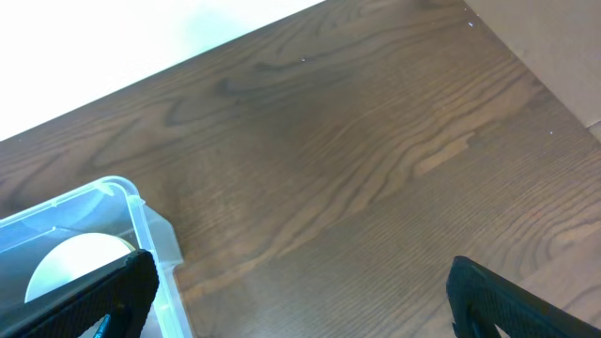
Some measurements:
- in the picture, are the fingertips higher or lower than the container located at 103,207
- The fingertips are lower in the picture.
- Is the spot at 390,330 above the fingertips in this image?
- No.
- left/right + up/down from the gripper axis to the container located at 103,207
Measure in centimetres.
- The alignment correction needed for the container located at 103,207 in the end effector's frame is 21.0 centimetres to the left and 10.3 centimetres down.
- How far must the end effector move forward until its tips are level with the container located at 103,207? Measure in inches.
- Around 8.1 inches forward.
